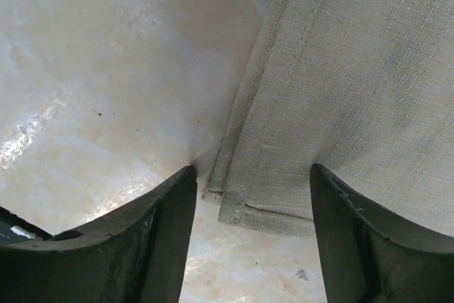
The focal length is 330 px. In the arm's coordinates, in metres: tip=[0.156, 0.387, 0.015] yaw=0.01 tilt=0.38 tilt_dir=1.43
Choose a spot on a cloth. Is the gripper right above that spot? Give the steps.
Cloth: pixel (410, 88)
Where the gripper would land: (252, 167)
Error right in the picture ≈ 0.064 m
Error up in the picture ≈ 0.039 m
Picture right, in the arm's axes = (cos(yaw), sin(yaw)) = (cos(0.01), sin(0.01)) = (1.000, 0.010)
Picture up, in the arm's axes = (-sin(yaw), cos(yaw)) = (-0.010, 1.000)
Move = error right × picture right + error up × picture up = 0.064 × (1.000, 0.010) + 0.039 × (-0.010, 1.000) = (0.064, 0.040) m
Goal = tip + move = (0.156, 0.387) + (0.064, 0.040) = (0.220, 0.427) m
Distance to move = √(0.064² + 0.040²) = 0.075 m
Lined up (within 0.02 m)? 0.075 ≥ 0.02, so no
